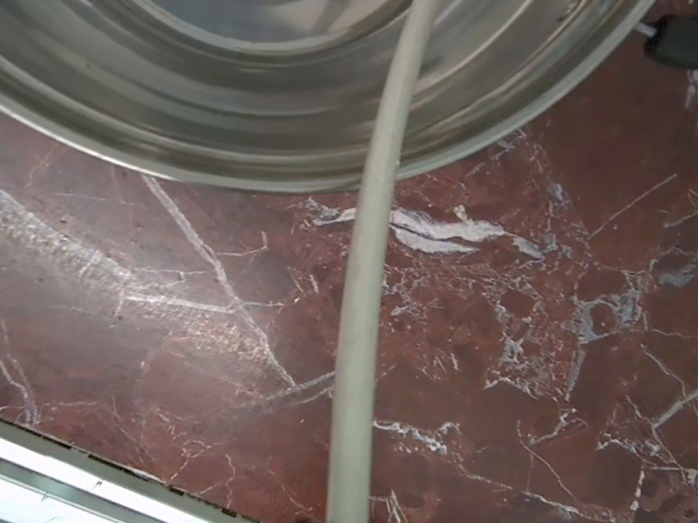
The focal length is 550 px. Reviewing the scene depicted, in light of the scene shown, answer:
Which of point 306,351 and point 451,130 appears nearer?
point 451,130

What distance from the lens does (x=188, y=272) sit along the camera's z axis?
271 mm

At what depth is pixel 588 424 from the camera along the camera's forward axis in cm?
34.6

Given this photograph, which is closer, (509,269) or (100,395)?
(100,395)

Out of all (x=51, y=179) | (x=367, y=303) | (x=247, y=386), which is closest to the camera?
(x=367, y=303)

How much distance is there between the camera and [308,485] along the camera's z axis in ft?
1.042

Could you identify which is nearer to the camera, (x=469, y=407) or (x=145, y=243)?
(x=145, y=243)

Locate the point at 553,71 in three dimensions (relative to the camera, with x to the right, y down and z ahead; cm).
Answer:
(6.0, -5.2, 15.9)

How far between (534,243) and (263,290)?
0.487ft

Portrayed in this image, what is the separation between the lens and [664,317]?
0.335 meters

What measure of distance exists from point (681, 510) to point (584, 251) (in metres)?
0.202

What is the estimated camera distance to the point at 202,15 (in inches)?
9.38

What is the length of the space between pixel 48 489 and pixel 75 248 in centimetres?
12.1

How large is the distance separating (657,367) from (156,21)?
33.3 centimetres

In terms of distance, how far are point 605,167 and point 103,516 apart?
31.9cm

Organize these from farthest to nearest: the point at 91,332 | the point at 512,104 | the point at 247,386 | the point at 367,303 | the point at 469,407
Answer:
the point at 469,407 > the point at 247,386 > the point at 91,332 > the point at 512,104 > the point at 367,303

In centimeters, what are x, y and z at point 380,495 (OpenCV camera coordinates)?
(1.9, 12.7, 33.0)

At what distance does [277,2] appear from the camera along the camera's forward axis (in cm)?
24.3

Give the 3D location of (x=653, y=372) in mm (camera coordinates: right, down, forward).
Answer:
(189, 63, 345)

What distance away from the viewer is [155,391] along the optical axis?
0.935ft

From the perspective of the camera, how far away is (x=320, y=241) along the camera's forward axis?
0.280m

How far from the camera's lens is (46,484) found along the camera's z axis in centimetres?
29.0

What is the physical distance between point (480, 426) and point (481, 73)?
216mm
